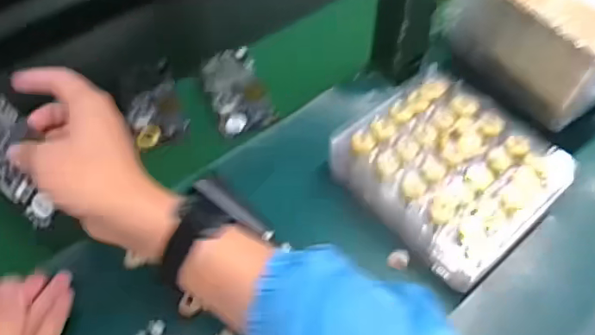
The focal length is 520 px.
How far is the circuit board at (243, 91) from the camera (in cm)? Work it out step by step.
Opposite edges: (224, 50), (254, 129)
Real size ≈ 9.6 cm
Size in pixels = sqrt((254 - 224)^2 + (129 - 50)^2) = 85 px
Depth = focal length * real size / size in pixels = 520 * 9.6 / 85 = 58.7 cm
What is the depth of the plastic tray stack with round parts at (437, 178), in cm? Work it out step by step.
Opposite edges: (377, 105), (518, 241)
Real size ≈ 18.2 cm
Size in pixels = sqrt((518 - 377)^2 + (241 - 105)^2) = 196 px
Depth = focal length * real size / size in pixels = 520 * 18.2 / 196 = 48.3 cm
